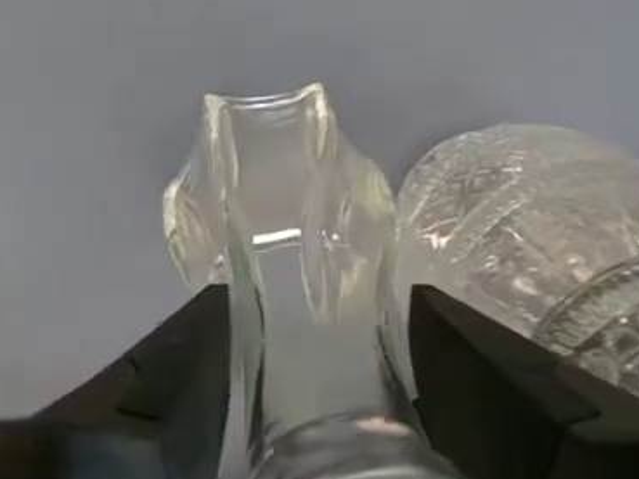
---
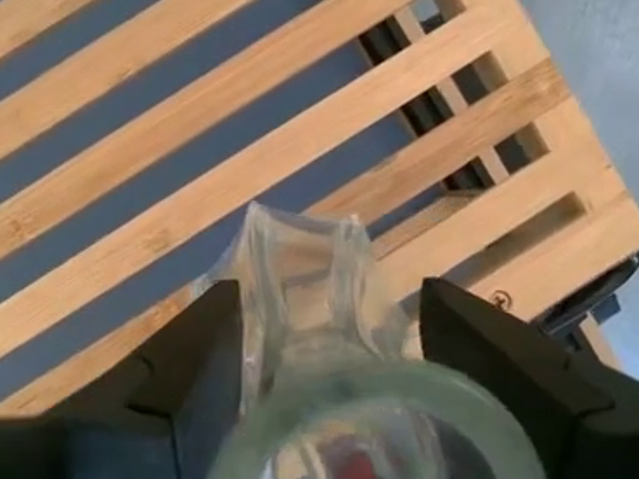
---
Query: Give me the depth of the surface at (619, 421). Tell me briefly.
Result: About 6.2 cm from the camera.
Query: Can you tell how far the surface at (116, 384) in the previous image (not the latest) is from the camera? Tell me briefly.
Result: About 6.5 cm from the camera.
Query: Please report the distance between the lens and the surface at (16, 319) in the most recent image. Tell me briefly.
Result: 17.6 cm.
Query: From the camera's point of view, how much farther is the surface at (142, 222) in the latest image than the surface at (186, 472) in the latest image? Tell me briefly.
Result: I'd say 11.1 cm.
